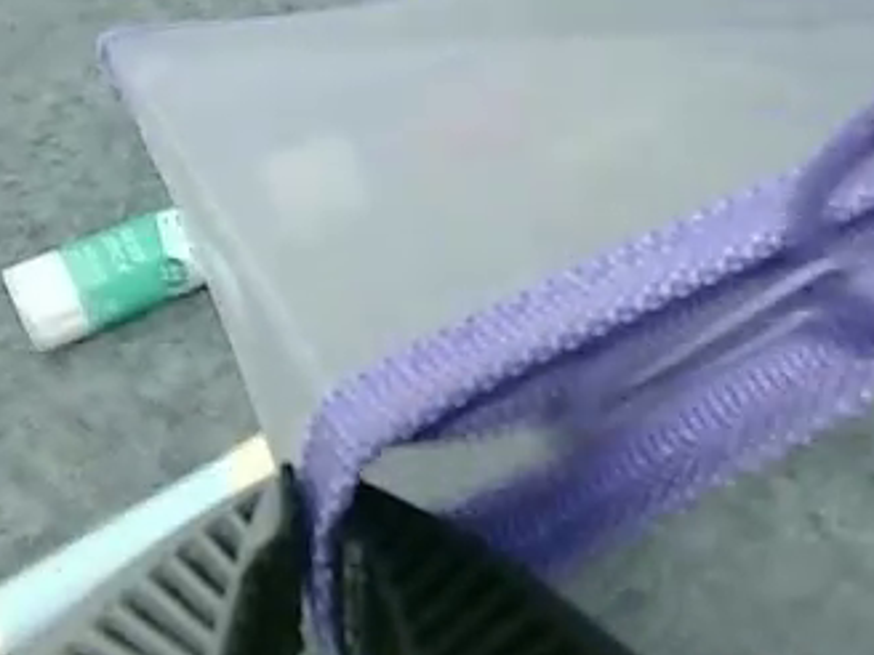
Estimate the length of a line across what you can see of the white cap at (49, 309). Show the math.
Actual size ≈ 1.9 cm
Opposite edges: (29, 261), (64, 342)
Apparent size = sqrt((64 - 29)^2 + (342 - 261)^2) = 88 px
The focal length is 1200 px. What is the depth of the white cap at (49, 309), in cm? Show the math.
Depth = focal length * actual size / apparent size = 1200 * 1.9 / 88 = 25.9 cm
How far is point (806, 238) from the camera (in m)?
0.125
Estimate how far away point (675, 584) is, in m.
0.215
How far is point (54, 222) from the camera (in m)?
0.297
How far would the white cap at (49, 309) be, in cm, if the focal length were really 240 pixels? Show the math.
Depth = focal length * actual size / apparent size = 240 * 1.9 / 88 = 5.2 cm
